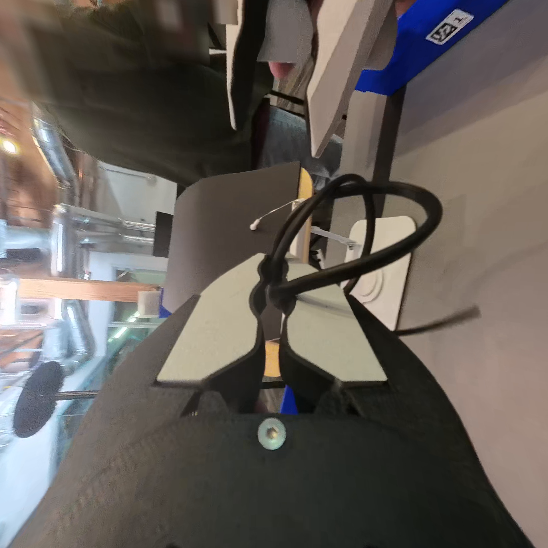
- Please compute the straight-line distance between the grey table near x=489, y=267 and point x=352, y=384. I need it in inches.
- around 11.4in
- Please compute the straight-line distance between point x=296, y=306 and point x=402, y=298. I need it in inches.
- around 13.1in
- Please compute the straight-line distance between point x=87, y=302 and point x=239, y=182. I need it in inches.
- around 163.5in
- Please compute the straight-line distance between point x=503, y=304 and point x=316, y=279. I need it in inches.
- around 10.6in
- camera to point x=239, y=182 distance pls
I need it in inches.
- around 16.5in
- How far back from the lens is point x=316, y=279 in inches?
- around 3.4in
